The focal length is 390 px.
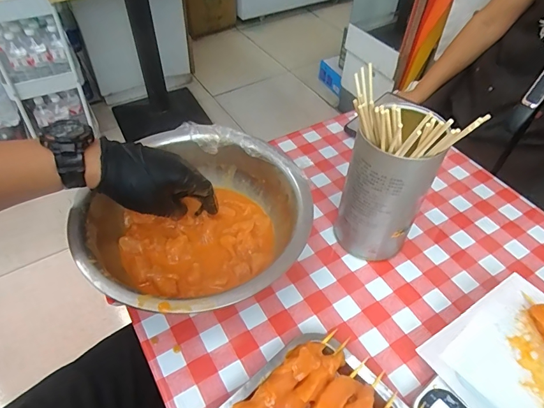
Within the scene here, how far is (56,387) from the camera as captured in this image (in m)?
0.56

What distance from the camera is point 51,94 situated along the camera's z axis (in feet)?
5.63

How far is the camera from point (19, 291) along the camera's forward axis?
4.478ft

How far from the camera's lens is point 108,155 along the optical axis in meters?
0.41

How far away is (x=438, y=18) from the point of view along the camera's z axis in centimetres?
128.9

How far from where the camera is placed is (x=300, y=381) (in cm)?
39.3

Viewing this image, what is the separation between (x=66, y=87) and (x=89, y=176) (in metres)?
1.57

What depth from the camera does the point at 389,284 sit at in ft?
1.64

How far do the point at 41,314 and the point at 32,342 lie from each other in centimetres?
9.4

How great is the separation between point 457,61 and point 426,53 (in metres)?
0.39

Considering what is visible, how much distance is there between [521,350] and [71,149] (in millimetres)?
502

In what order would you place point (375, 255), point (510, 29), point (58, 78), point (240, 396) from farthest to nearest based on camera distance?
point (58, 78) > point (510, 29) > point (375, 255) > point (240, 396)

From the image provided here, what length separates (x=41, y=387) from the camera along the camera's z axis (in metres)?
0.56

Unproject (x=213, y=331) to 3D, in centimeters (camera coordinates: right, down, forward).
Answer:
(-6.7, 14.7, 44.8)

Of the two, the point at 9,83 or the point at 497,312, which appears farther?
the point at 9,83

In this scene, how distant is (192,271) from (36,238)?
125.2cm

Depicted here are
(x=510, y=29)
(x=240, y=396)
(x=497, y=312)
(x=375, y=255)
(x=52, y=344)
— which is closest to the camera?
(x=240, y=396)

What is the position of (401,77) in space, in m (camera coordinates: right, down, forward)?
(0.473, -0.464, 1.447)

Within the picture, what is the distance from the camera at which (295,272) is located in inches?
19.57

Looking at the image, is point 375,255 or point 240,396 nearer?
point 240,396

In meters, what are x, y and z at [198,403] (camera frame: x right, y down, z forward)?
(-0.077, 0.206, 0.401)

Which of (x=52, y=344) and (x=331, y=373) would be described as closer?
(x=331, y=373)

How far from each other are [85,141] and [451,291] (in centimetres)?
46.1
